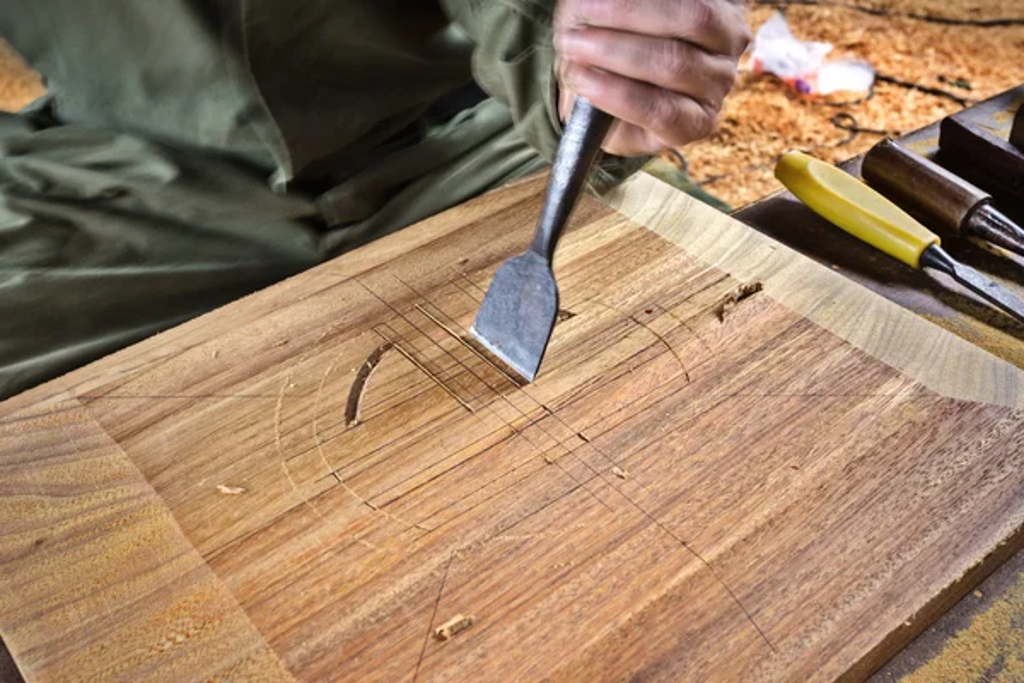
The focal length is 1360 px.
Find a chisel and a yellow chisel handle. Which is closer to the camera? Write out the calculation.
Chisel: pixel (531, 272), depth ≈ 76.5 cm
Yellow chisel handle: pixel (854, 207), depth ≈ 92.2 cm
Depths: 76.5 < 92.2
Answer: chisel
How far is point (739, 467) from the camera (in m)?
0.736
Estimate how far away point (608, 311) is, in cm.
84.0
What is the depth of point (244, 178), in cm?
97.0
